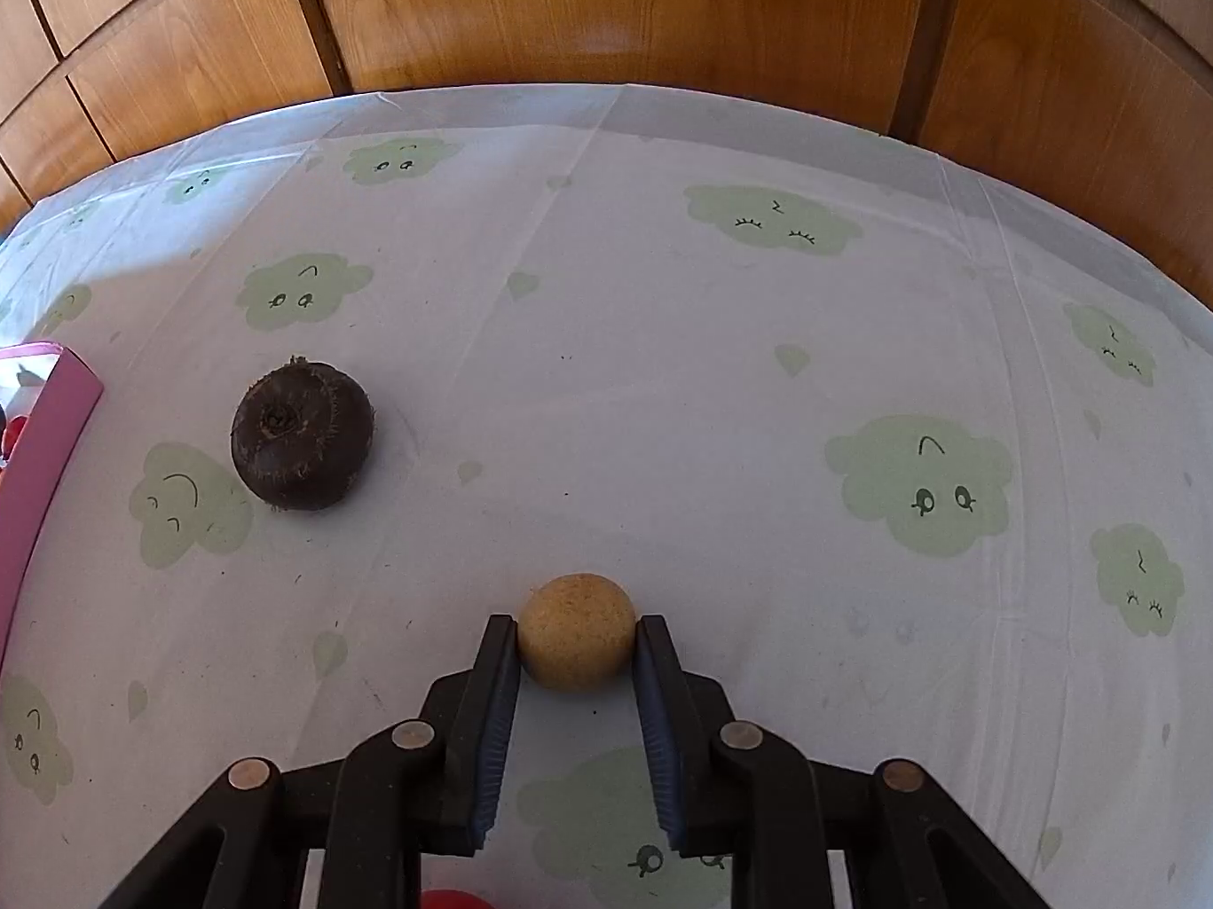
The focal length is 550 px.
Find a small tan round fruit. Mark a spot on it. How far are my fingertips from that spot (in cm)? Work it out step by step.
Where the fingertips would meet: pixel (580, 636), depth ≈ 12.9 cm
Small tan round fruit: pixel (578, 621), depth ≈ 11.0 cm
Ahead = object depth - fingertip depth = 11.0 - 12.9 = -1.9 cm
Right of the fingertips ≈ 0.0 cm
Down from the fingertips ≈ -0.9 cm
Distance = √(ahead² + right² + down²) = √((-1.9)² + 0.0² + (-0.9)²) = 2.1 cm
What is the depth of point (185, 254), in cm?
21.6
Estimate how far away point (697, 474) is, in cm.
14.2
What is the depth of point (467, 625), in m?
0.13
